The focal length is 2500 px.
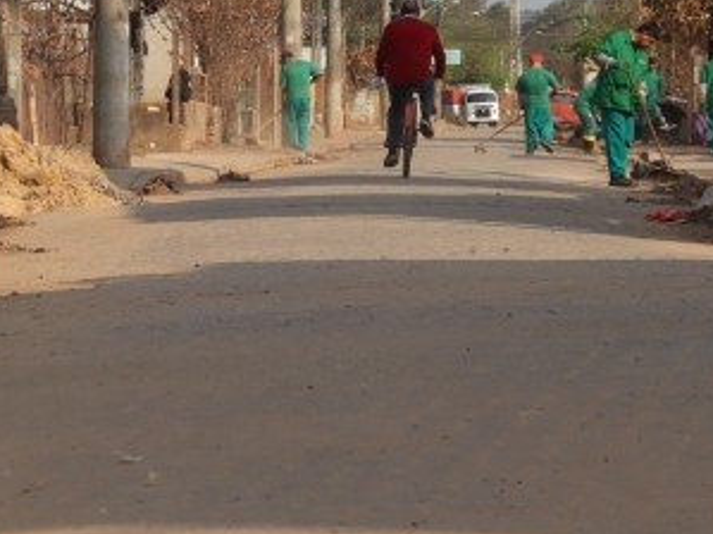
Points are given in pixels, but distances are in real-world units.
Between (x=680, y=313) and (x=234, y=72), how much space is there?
44741 millimetres

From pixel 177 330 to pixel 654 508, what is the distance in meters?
3.97

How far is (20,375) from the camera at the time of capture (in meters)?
8.11

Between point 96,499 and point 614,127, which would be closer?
point 96,499

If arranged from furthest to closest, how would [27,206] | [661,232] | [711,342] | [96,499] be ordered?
[27,206] → [661,232] → [711,342] → [96,499]

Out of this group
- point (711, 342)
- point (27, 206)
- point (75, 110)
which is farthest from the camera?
point (75, 110)

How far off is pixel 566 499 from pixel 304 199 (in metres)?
14.5

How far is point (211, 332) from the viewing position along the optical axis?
9.13m

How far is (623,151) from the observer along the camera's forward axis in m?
24.4

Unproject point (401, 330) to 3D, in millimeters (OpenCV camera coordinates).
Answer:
(162, 227, 9025)

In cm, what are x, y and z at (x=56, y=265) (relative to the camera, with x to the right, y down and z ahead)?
(-161, -1, 1335)

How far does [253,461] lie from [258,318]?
3.47 metres

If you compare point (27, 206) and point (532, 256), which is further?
point (27, 206)

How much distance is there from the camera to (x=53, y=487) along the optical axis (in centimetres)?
582

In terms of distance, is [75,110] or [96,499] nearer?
[96,499]

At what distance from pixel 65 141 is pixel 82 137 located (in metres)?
1.11

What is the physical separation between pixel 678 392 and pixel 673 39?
55.7 meters

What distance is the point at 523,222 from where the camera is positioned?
1626cm

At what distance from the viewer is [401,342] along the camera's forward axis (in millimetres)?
8641

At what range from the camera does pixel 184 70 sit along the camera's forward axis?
4820cm

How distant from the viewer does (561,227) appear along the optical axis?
1598 cm

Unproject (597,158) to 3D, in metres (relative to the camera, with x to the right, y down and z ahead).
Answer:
(3.53, -1.59, 36.88)

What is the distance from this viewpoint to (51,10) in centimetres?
3850
